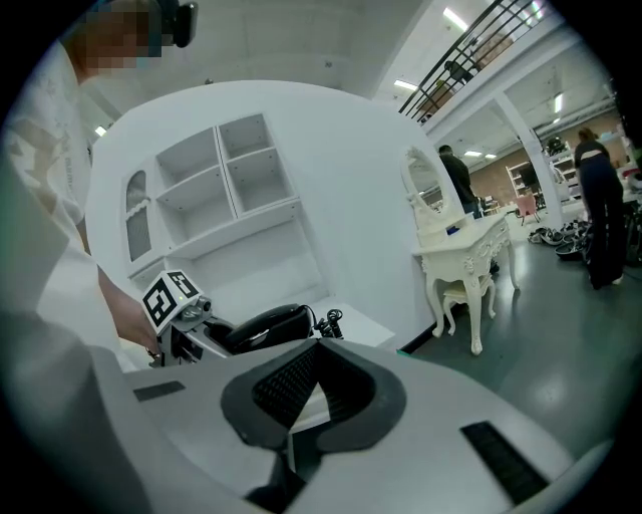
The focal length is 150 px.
| measured depth of the point at x=423, y=277 | 103.8 cm |
| the point at x=233, y=285 depth estimate | 77.4 cm |
| range to the point at x=374, y=270 | 94.3 cm |
